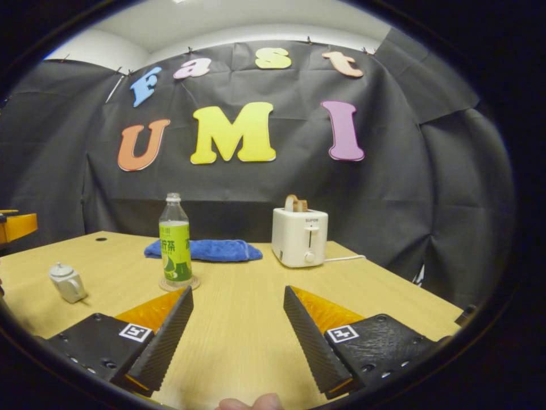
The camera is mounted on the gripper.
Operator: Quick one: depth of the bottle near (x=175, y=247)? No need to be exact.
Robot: Depth: 12 in.
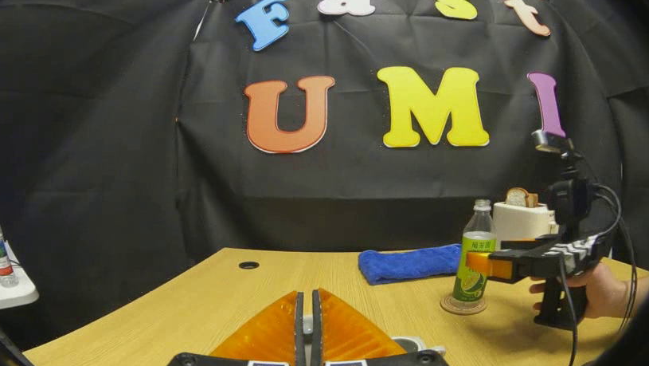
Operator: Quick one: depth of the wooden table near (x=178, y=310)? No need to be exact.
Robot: Depth: 13 in.
